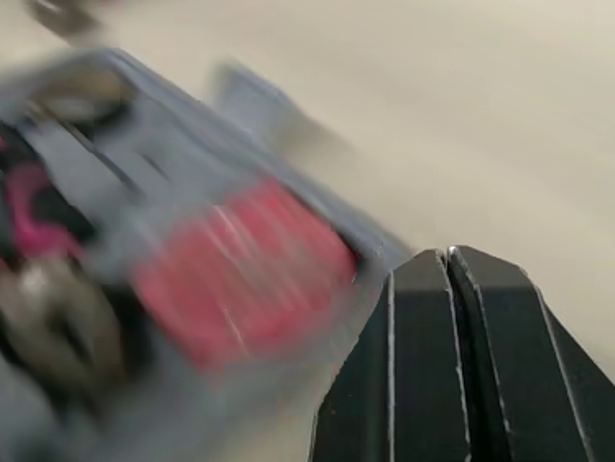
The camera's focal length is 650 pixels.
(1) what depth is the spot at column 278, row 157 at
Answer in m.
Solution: 0.235 m
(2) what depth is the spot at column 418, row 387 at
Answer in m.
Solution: 0.062 m
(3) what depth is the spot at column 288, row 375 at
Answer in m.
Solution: 0.175 m
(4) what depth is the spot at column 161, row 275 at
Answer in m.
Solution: 0.197 m
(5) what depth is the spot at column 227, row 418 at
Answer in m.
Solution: 0.172 m
